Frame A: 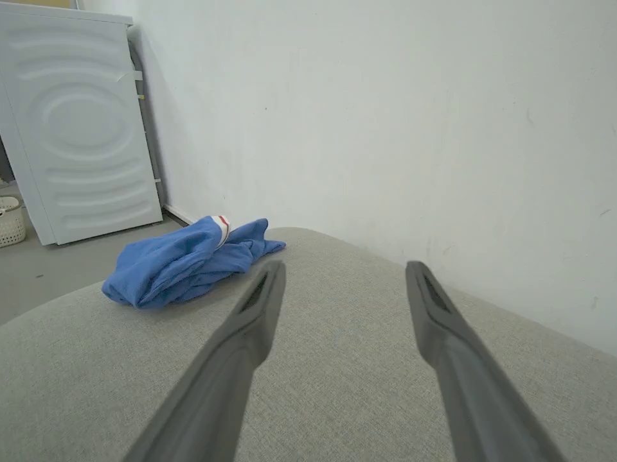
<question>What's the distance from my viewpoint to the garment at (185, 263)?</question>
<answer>About 14.2 inches</answer>
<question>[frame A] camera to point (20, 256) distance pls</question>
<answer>About 56.8 inches</answer>
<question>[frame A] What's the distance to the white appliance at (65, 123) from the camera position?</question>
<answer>About 53.1 inches</answer>
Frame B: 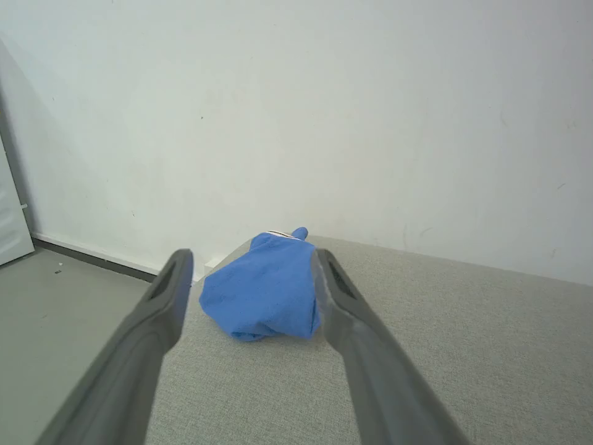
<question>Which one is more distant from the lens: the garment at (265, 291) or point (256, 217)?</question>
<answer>Point (256, 217)</answer>
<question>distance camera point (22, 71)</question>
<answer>About 36.3 inches</answer>
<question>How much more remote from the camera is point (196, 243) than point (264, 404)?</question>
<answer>About 26.1 inches</answer>
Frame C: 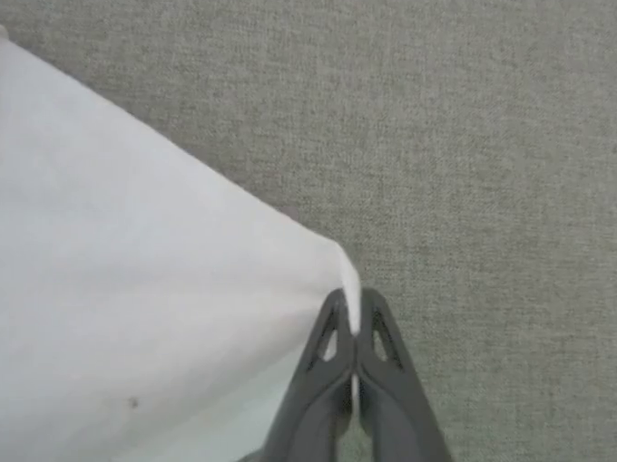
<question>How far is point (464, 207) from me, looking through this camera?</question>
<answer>About 5.2 inches</answer>
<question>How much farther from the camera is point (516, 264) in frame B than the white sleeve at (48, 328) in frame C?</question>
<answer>20.7 inches</answer>
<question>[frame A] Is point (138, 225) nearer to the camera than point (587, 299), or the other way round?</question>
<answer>Point (587, 299)</answer>
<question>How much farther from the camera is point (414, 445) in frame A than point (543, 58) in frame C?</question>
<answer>1.6 inches</answer>
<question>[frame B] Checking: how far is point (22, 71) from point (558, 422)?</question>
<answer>About 58.6 inches</answer>
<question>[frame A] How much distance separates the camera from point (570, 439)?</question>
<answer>About 7.2 inches</answer>
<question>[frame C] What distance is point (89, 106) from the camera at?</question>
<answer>About 5.1 inches</answer>
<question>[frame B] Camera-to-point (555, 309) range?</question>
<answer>About 15.0 inches</answer>
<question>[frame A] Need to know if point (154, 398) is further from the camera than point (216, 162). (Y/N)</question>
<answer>N</answer>
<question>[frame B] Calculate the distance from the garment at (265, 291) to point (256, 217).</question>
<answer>About 19.8 inches</answer>
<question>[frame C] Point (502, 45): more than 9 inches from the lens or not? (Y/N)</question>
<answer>N</answer>
